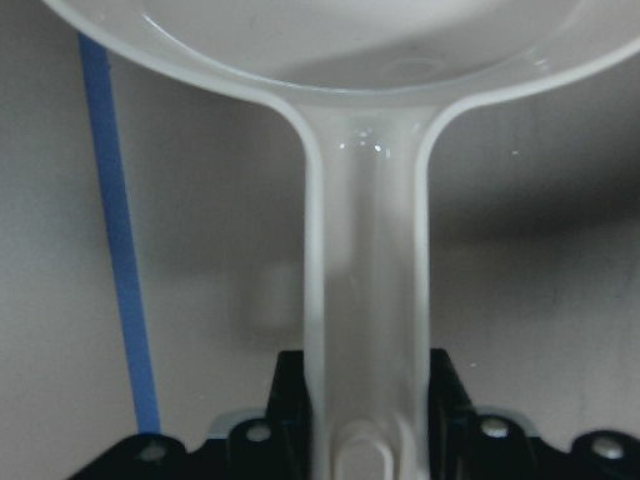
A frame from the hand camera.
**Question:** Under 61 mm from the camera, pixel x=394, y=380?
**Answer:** nope

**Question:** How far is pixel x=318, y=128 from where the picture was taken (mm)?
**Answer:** 147

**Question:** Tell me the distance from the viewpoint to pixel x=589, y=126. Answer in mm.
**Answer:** 229

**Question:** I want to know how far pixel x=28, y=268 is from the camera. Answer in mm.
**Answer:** 233

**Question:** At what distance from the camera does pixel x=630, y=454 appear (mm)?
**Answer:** 100

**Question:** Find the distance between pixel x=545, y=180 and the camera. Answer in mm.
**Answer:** 232

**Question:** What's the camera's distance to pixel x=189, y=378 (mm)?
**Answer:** 244

